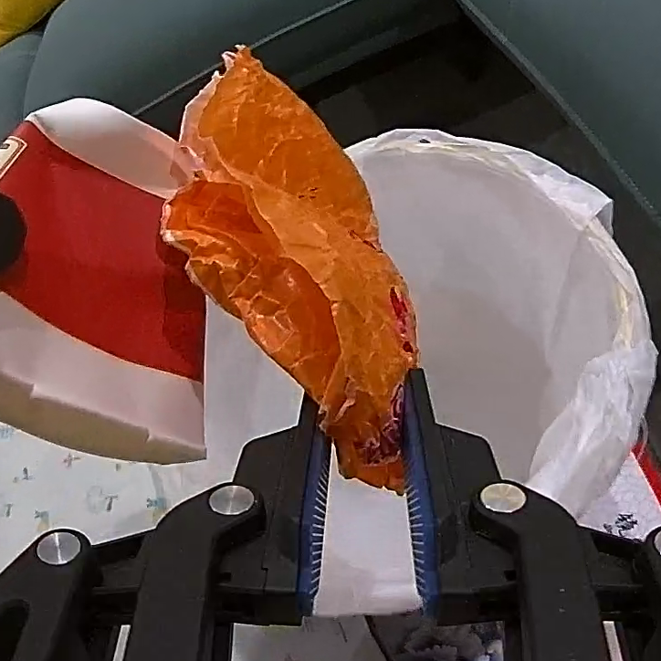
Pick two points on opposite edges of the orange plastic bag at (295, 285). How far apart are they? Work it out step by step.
True size ≈ 3.6 cm
Opposite edges: (245, 325), (376, 224)
Size in the image = √((376 - 245)² + (325 - 224)²) = 165 px
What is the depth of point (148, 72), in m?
0.74
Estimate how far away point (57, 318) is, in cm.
11.9
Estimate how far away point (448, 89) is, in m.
1.05
